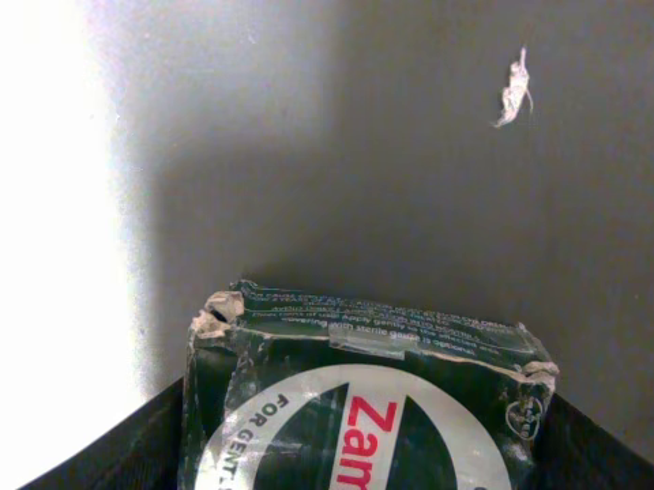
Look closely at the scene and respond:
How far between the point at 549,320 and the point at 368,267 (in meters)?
0.040

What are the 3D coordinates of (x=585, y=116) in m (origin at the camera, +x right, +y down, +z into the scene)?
(0.052, -0.026, 0.086)

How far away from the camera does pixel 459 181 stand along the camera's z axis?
0.292 feet

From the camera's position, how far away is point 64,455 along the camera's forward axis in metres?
0.102

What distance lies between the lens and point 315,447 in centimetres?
6.8

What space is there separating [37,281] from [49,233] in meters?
0.011

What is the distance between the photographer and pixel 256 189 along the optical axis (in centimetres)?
9.2

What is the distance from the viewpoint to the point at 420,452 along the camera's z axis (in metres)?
0.068

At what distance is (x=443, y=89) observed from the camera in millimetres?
87

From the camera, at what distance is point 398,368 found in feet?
0.221

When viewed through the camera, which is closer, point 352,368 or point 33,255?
point 352,368

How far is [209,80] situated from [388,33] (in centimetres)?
3.7

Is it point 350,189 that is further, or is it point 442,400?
point 350,189

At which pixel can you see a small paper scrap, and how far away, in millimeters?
(512, 89), 87 millimeters

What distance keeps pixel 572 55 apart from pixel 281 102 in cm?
5.9

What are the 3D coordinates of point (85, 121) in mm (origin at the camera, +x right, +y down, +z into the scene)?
(-49, -25, 92)

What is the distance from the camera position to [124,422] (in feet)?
0.238

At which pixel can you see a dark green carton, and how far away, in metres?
[372,400], 0.068 metres
